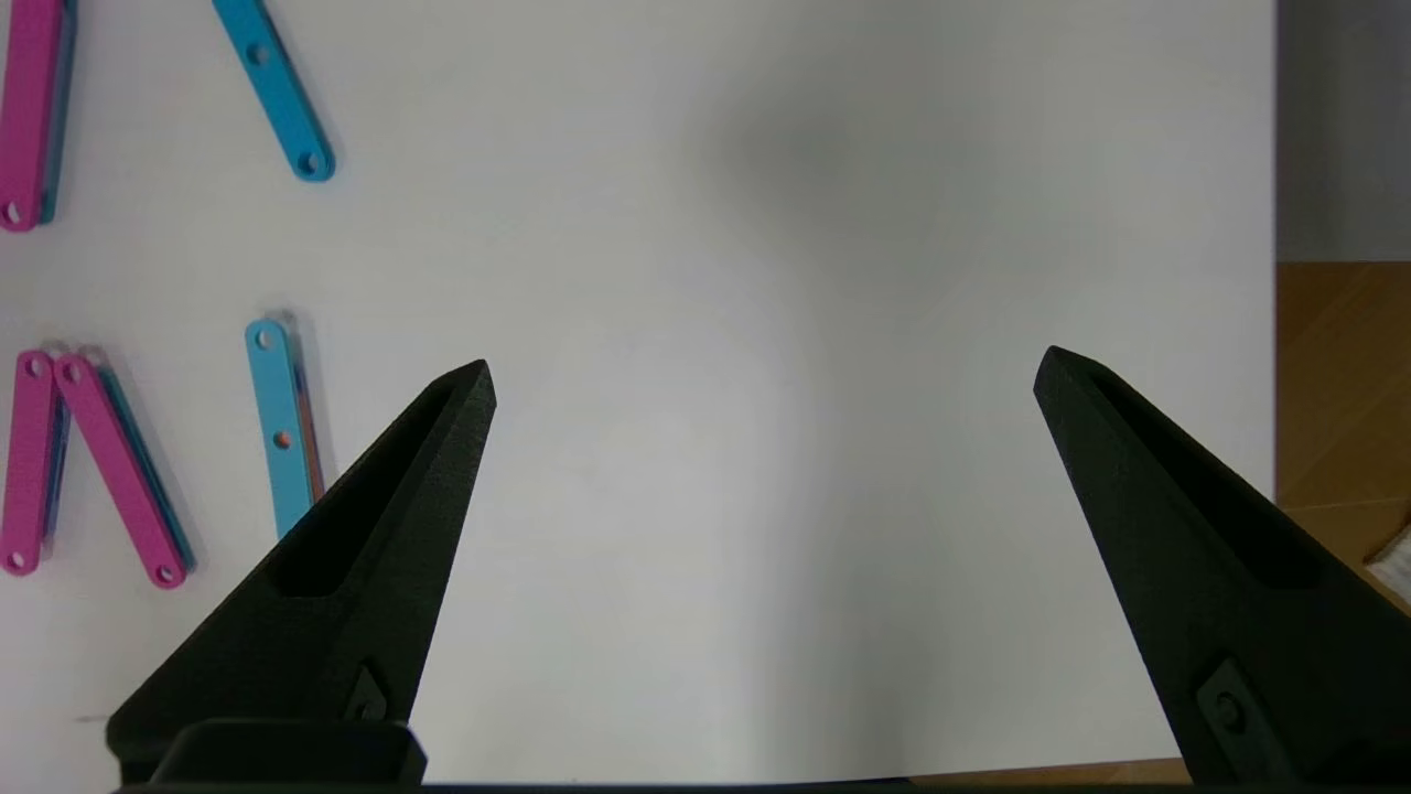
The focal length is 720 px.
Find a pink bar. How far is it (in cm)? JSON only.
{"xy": [81, 384], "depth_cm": 35.9}
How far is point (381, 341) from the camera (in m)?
0.349
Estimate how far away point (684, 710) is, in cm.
36.7
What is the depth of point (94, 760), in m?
0.420
